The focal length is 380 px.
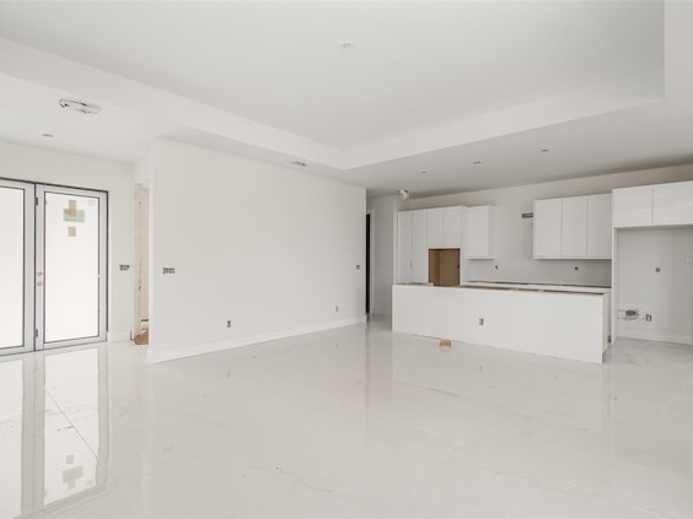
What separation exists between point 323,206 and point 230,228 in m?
2.04

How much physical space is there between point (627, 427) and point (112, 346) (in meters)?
6.13

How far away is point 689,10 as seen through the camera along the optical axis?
7.67 feet

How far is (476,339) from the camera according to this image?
5.84 metres

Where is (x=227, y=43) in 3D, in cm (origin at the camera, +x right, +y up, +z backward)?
(-99, 180, -315)

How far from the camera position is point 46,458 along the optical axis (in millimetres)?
2360

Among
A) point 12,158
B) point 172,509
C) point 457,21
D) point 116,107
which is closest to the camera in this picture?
point 172,509

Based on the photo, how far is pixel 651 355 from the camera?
5174 millimetres

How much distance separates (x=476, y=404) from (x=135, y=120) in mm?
4443

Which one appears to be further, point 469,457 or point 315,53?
point 315,53

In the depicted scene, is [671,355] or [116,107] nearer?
[116,107]

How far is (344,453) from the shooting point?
246 cm

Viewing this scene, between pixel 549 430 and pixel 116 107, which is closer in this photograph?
pixel 549 430

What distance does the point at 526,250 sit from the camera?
7430mm

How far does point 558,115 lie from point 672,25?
170 cm

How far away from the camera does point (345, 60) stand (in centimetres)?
342

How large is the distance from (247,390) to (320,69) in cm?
312

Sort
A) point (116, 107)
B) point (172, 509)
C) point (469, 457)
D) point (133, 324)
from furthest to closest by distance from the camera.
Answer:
point (133, 324)
point (116, 107)
point (469, 457)
point (172, 509)

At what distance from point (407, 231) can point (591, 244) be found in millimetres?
3395

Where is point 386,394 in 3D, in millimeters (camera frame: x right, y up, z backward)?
(364, -1246, -3555)

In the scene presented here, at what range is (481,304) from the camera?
19.1 feet

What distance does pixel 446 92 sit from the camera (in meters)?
4.10

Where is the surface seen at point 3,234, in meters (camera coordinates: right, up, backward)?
(-4.58, 0.33, -4.94)
